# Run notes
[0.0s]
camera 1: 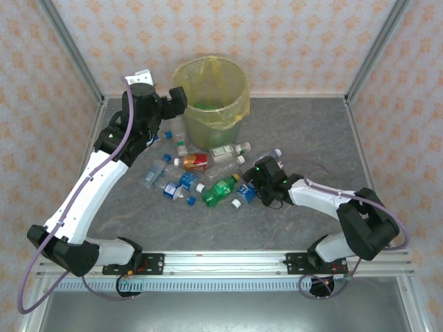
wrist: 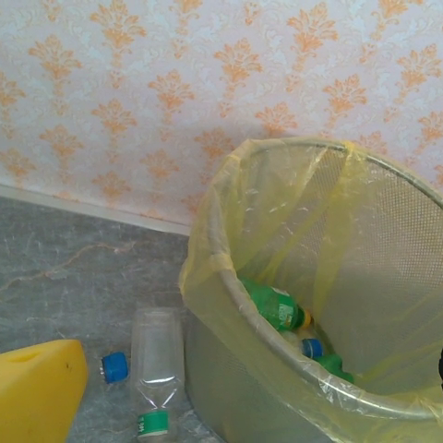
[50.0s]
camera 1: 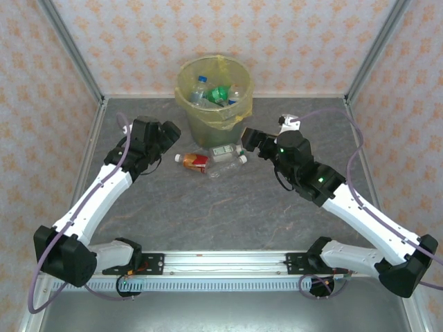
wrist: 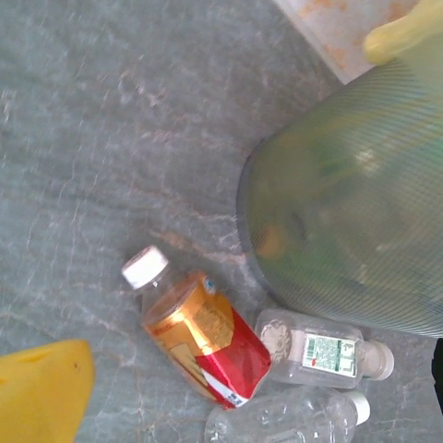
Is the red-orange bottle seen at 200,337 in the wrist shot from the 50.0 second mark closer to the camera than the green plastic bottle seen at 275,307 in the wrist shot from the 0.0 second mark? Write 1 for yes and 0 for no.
1
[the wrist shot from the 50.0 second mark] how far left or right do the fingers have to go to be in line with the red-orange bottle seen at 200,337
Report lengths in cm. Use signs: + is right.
-4.1
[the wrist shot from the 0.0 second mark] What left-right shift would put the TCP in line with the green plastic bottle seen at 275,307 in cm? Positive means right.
2.0
